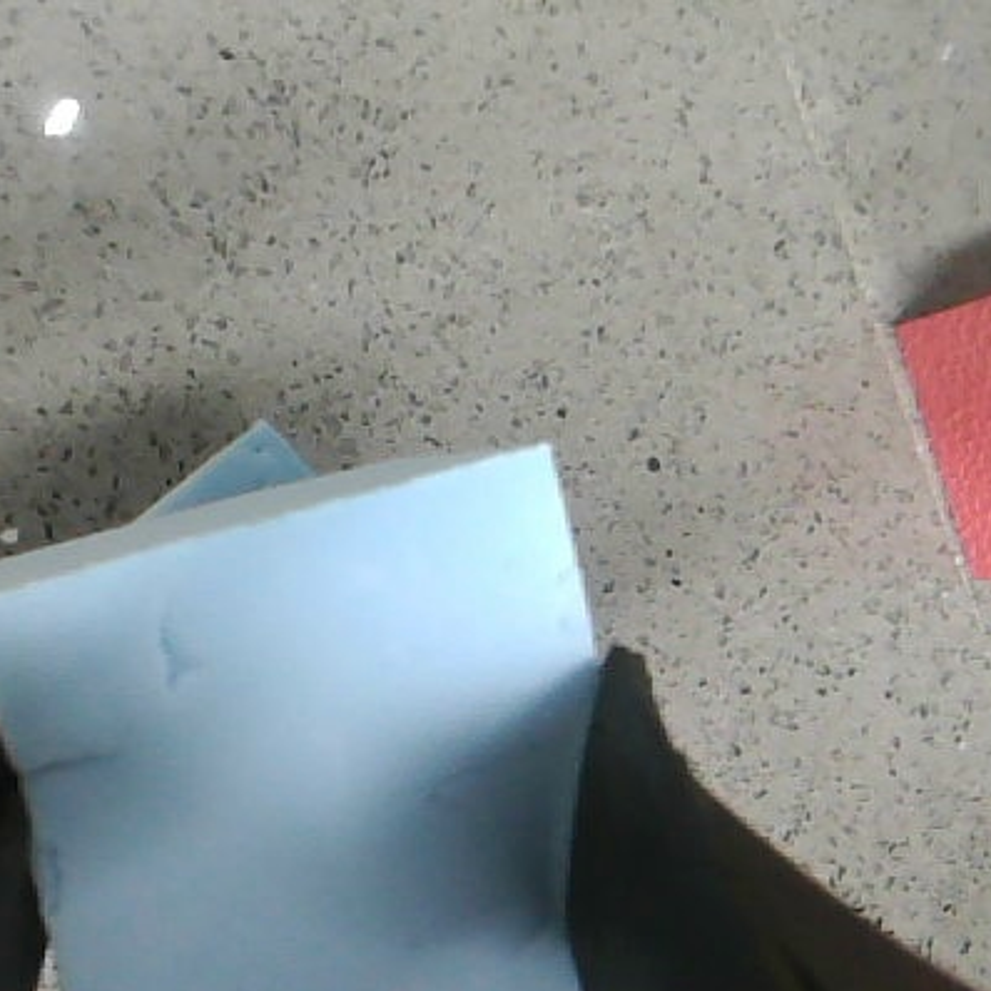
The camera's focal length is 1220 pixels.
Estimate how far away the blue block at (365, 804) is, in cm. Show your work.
Actual span ≈ 5.2 cm
Opposite edges: (41, 888), (581, 749)
Span in pixels = √((581 - 41)² + (888 - 749)²) = 558 px
Depth = focal length · actual span / span in pixels = 1220 · 5.2 / 558 = 11.4 cm
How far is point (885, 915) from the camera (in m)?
0.266
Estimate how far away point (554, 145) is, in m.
0.252
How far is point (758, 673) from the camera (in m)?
0.260
